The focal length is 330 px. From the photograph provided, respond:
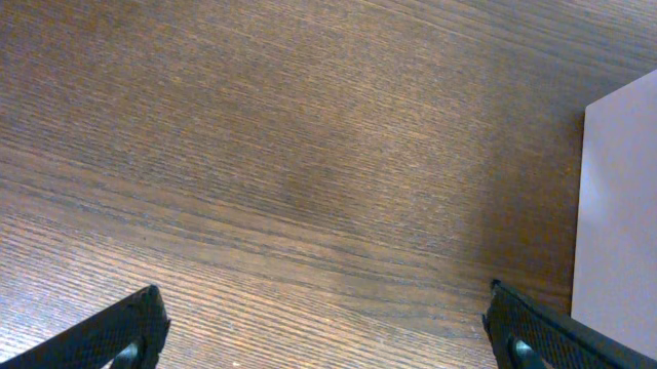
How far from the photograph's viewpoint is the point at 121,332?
75 mm

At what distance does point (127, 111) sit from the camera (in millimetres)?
174

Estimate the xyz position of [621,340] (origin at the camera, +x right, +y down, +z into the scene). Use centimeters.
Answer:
(12.2, 6.5, 13.8)

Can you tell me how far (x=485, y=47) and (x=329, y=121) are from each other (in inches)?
4.26

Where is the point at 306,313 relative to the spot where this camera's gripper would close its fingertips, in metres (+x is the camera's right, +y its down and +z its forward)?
(-0.010, 0.027, 0.063)

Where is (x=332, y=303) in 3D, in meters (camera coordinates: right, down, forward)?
(0.001, 0.057, 0.160)

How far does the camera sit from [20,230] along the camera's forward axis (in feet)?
0.513

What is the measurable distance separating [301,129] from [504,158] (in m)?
0.114

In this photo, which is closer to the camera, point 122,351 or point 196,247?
point 122,351

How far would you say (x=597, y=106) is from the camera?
7.34 inches

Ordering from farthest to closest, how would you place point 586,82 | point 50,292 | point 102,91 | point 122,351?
point 586,82
point 102,91
point 50,292
point 122,351

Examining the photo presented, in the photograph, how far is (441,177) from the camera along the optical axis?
17.9 centimetres

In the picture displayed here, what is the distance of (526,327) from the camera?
0.077m

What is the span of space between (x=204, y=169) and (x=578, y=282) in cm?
19.9

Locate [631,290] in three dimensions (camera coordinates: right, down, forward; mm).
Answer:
(127, 44, 139)

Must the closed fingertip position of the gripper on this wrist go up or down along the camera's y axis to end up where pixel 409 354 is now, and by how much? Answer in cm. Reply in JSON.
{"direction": "down", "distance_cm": 4.7}

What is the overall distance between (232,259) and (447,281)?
4.21 inches

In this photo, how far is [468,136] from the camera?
18.6 centimetres

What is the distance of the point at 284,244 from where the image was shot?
165 mm

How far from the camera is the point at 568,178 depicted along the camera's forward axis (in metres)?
0.185

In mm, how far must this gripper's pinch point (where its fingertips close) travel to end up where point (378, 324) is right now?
77

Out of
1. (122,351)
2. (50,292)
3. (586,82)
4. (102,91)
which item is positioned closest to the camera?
(122,351)

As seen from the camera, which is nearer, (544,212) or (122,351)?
(122,351)

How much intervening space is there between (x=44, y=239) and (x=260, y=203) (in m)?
0.102

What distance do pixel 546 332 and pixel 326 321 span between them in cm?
10.5

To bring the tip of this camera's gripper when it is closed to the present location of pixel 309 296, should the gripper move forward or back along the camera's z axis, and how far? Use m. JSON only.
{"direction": "forward", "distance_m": 0.065}

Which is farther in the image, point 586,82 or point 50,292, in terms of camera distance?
point 586,82
